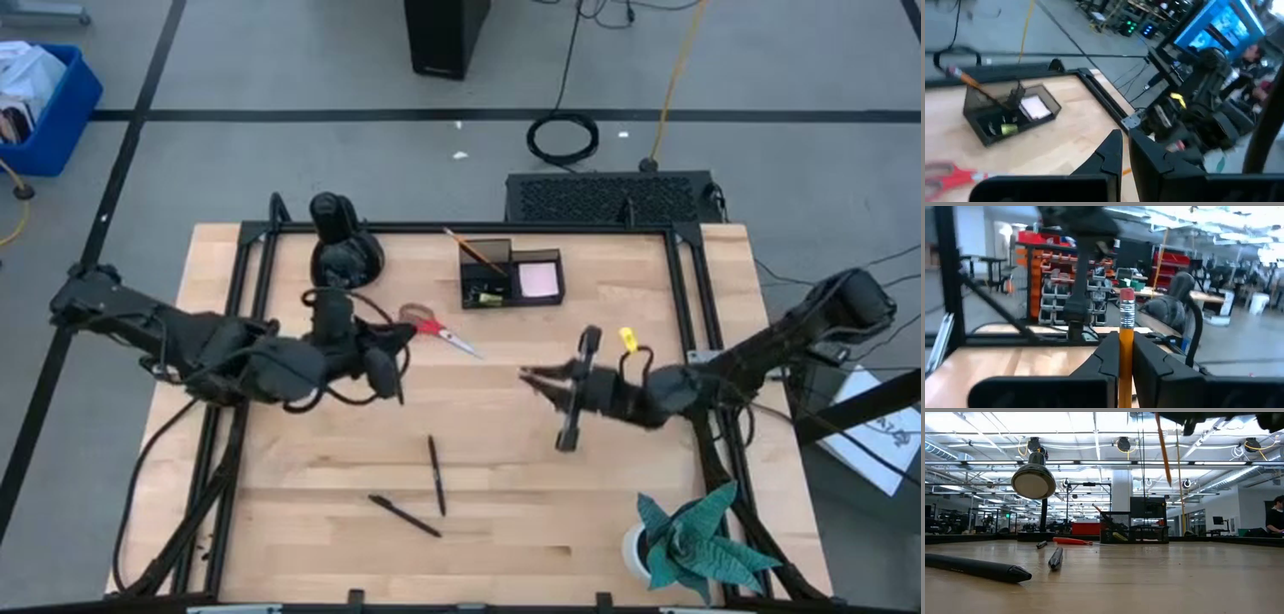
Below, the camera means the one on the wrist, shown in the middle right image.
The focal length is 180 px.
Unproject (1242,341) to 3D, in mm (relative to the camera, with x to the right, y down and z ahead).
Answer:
(2507, 606, 3278)

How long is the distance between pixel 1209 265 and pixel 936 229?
5.226 m

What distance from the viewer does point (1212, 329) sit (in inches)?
146.15

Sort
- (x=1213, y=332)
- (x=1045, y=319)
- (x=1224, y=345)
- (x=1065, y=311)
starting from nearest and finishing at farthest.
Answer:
(x=1065, y=311) < (x=1045, y=319) < (x=1224, y=345) < (x=1213, y=332)

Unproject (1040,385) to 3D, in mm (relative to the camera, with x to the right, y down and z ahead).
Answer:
(-12, 15, 35)

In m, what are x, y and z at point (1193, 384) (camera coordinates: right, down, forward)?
(0.019, 0.017, 0.039)

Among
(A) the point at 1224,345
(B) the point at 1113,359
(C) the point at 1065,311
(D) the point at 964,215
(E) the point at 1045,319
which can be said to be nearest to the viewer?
(B) the point at 1113,359

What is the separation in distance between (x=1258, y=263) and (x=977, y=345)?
6.229 m

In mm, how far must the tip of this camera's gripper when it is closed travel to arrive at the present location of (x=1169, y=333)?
353

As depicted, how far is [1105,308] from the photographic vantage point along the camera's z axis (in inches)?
93.44

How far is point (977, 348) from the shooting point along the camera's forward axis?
552 millimetres

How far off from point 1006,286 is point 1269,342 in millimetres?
5523

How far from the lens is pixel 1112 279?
244.3 cm

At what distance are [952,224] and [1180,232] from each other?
17.257ft

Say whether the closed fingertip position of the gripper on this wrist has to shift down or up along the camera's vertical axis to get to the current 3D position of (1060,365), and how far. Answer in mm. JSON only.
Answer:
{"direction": "down", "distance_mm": 148}

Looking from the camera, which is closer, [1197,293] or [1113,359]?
[1113,359]

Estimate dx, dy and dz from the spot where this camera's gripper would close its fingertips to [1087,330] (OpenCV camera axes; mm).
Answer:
(-80, 70, 619)

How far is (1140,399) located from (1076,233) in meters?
0.258

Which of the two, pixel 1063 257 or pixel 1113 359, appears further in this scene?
pixel 1063 257

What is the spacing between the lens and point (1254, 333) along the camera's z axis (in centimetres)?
382.3

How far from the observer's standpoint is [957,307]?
0.513 meters

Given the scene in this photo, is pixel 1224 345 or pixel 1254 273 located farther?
pixel 1254 273

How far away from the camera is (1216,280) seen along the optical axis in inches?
164.94

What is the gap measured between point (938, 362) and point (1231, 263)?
19.045 ft

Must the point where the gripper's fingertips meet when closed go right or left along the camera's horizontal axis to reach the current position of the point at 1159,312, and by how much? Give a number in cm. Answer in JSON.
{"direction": "right", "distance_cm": 12.1}

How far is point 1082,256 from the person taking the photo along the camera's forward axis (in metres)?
0.612

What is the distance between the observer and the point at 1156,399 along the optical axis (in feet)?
0.198
